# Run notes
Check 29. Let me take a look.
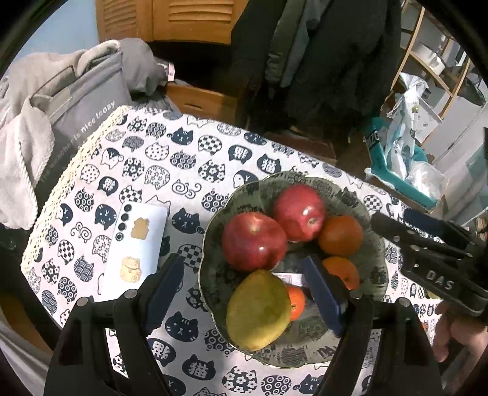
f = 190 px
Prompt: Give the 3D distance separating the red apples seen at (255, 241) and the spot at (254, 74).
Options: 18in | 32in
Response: 18in

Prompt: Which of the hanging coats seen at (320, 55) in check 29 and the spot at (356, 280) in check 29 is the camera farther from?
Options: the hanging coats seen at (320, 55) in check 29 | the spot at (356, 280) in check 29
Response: the hanging coats seen at (320, 55) in check 29

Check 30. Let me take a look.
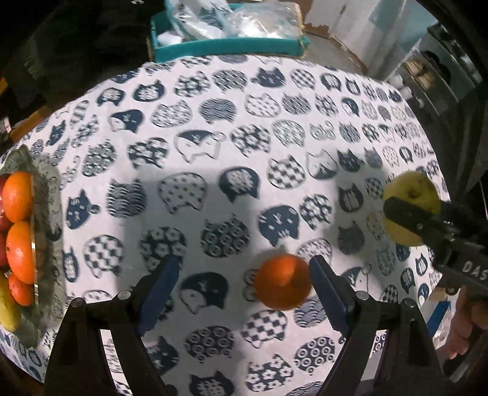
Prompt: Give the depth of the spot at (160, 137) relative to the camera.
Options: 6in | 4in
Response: 6in

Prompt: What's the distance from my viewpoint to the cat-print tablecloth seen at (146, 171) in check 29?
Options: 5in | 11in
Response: 11in

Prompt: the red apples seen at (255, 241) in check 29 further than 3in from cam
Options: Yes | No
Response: Yes

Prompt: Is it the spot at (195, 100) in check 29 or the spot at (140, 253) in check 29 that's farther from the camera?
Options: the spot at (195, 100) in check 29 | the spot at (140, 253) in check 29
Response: the spot at (195, 100) in check 29

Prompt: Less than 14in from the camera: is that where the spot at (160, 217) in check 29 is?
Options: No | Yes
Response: Yes

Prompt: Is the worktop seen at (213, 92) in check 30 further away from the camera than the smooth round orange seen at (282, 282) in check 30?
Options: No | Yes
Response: Yes

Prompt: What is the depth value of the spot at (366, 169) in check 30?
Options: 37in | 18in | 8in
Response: 8in

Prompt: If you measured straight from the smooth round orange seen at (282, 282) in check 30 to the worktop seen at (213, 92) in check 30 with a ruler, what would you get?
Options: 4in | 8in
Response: 8in

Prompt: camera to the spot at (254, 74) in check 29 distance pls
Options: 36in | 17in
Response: 17in

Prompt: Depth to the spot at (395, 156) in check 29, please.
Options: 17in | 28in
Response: 17in

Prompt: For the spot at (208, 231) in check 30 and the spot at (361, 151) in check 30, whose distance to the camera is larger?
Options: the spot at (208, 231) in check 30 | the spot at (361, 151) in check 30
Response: the spot at (361, 151) in check 30

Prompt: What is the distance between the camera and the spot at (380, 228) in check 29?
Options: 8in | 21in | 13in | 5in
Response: 5in

